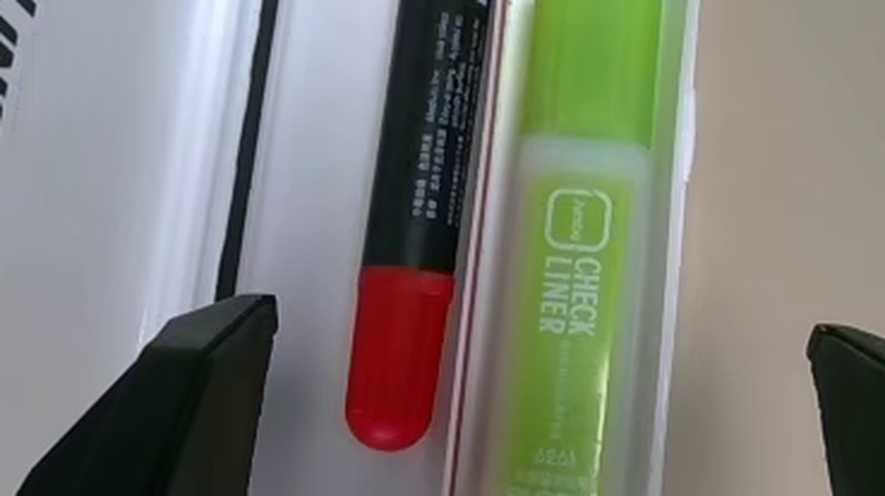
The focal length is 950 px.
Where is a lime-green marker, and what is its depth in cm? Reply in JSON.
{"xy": [591, 82], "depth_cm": 17.8}
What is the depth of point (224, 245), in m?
0.184
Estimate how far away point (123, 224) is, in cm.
16.6
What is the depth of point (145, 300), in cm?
17.2
